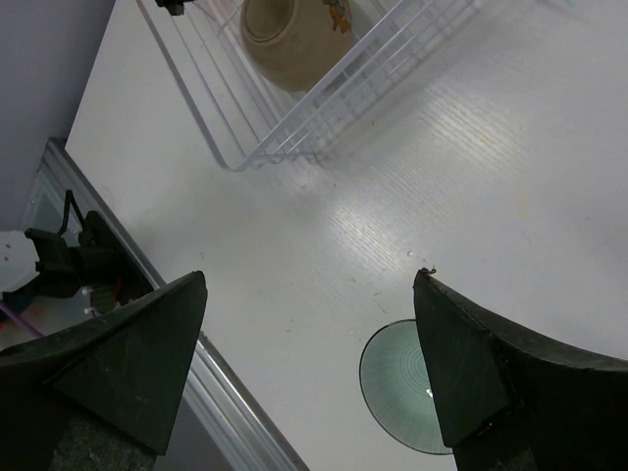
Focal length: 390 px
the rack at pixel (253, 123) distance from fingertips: 363mm
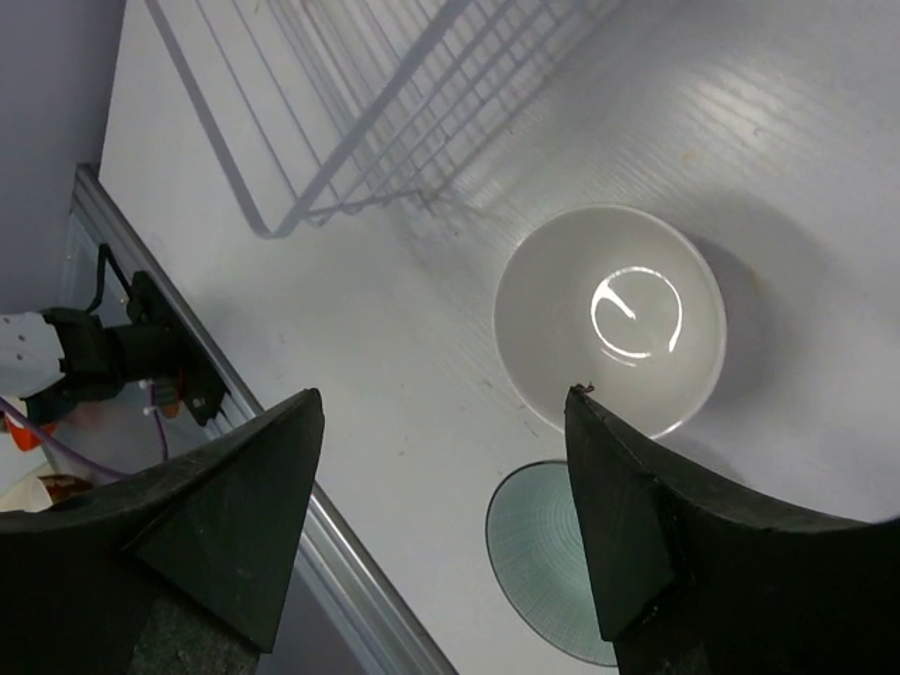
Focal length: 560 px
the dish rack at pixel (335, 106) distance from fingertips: 347mm
